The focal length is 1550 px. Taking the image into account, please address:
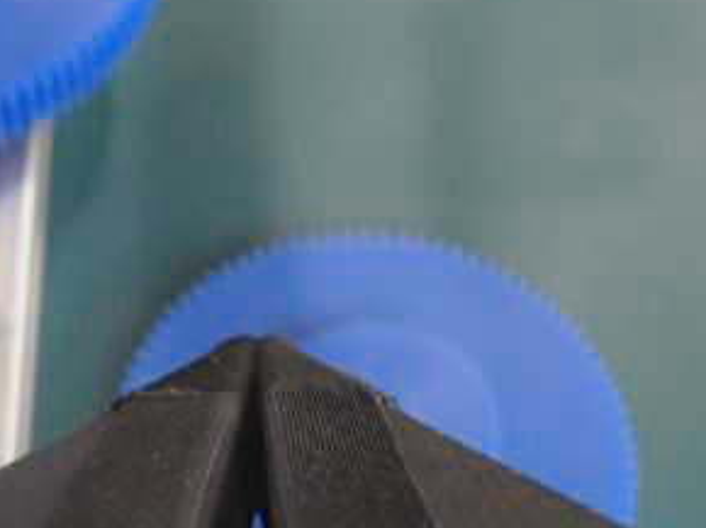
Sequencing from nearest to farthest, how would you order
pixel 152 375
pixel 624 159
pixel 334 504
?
pixel 334 504
pixel 152 375
pixel 624 159

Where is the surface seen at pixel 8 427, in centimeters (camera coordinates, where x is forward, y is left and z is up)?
(35.1, 7.9, -3.7)

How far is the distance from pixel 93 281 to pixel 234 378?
0.877 feet

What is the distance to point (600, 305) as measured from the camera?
41.8cm

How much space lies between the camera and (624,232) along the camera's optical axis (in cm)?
43.3

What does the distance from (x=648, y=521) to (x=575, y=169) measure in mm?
111

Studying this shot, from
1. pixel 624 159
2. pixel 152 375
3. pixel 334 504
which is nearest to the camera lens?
pixel 334 504

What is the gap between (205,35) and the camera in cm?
46.2

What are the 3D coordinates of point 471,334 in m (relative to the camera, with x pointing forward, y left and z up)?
(0.393, -0.030, -0.018)

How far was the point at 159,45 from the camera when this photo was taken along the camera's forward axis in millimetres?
458

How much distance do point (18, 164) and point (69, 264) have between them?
3.2cm

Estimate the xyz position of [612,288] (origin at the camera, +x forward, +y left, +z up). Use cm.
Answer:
(42.2, -7.0, -0.7)

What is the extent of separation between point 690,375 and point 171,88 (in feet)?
0.548

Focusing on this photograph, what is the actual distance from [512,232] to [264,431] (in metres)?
0.298

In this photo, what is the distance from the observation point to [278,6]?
18.55 inches

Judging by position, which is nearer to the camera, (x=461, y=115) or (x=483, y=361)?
(x=483, y=361)

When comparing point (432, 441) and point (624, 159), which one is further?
point (624, 159)

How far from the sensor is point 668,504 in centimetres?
38.5

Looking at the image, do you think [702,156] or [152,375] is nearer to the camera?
[152,375]

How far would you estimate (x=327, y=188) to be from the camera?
433 millimetres

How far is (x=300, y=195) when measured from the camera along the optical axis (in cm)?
43.1

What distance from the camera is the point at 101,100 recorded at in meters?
0.444
